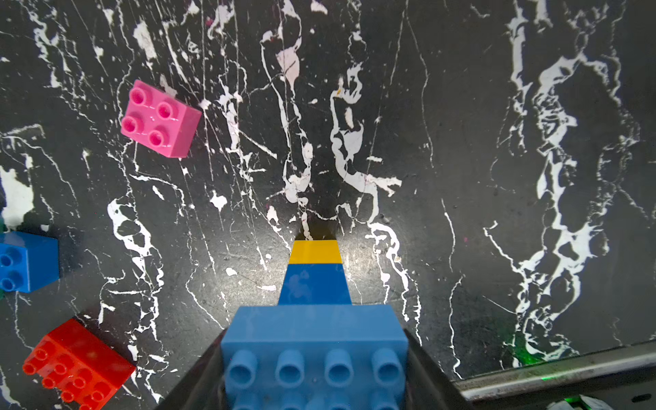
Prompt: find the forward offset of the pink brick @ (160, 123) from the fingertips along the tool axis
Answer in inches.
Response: 3.0 in

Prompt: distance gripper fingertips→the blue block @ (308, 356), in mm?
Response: 26 mm

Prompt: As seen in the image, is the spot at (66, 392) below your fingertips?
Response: yes

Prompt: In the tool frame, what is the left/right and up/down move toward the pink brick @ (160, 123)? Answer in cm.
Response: 9.3 cm to the left and 7.0 cm up

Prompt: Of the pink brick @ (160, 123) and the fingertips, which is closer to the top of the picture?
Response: the pink brick @ (160, 123)

